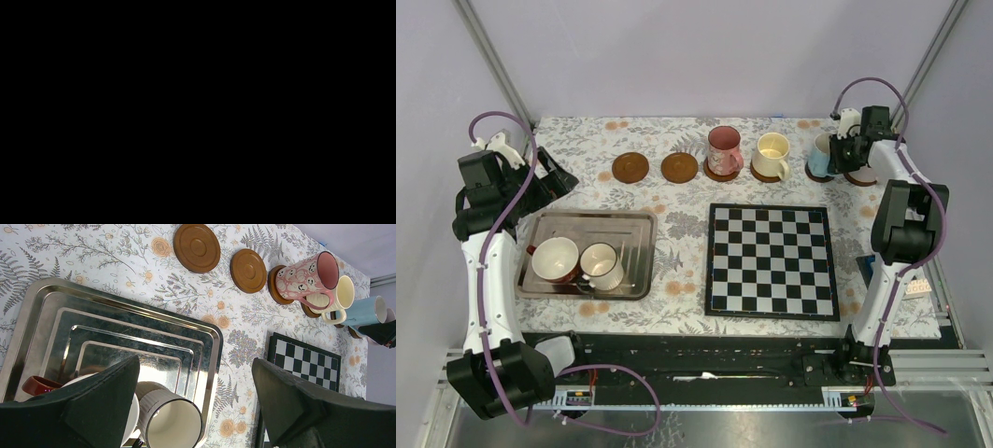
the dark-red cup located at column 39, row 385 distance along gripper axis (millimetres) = 27
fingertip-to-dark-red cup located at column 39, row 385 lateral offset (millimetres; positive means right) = -187
